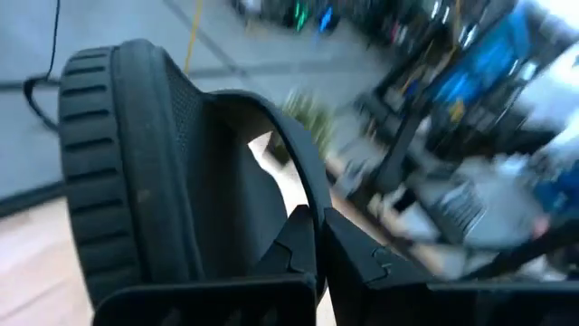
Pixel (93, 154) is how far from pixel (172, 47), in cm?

Estimated: 251.4 cm.

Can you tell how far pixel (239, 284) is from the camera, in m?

Roughly 0.035 m from the viewpoint.

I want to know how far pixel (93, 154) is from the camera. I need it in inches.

The camera is 3.0 in from pixel (93, 154).

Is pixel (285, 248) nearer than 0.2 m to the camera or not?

Yep.

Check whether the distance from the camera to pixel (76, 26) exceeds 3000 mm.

Nope.

